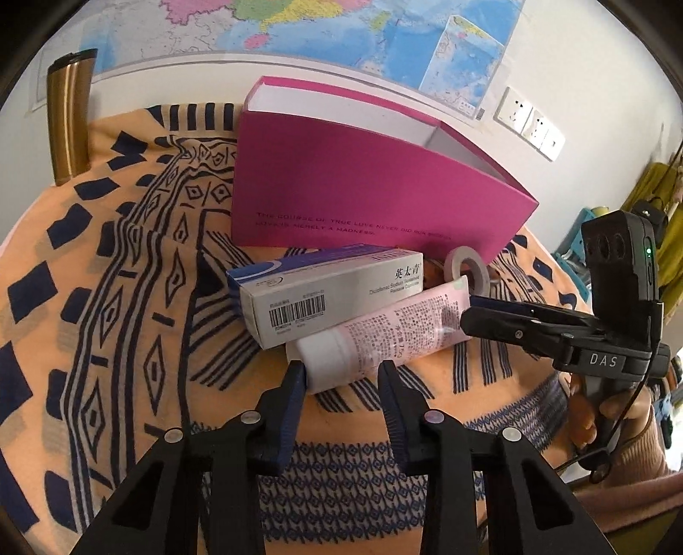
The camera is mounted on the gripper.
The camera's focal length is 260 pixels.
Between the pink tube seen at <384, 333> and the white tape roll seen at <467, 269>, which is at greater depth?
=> white tape roll
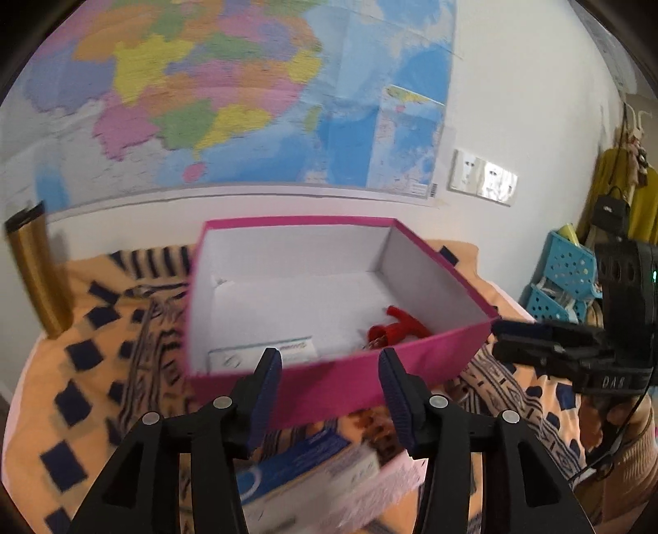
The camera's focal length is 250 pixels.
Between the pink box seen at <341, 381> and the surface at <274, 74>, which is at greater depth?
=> surface at <274, 74>
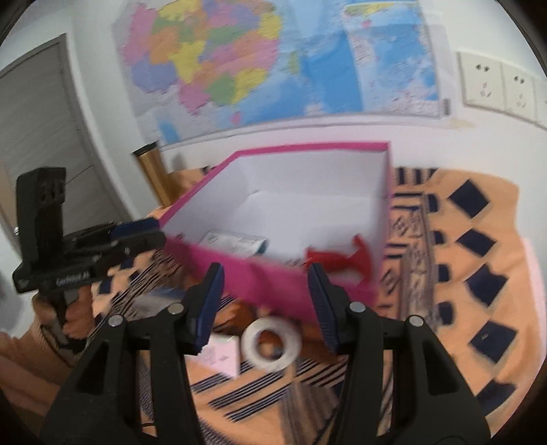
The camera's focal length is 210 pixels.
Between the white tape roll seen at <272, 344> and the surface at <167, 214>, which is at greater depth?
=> surface at <167, 214>
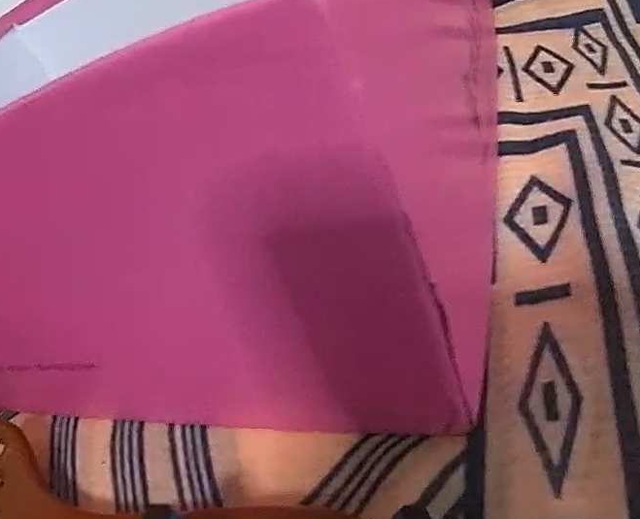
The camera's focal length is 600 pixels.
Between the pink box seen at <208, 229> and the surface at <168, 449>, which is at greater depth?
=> surface at <168, 449>
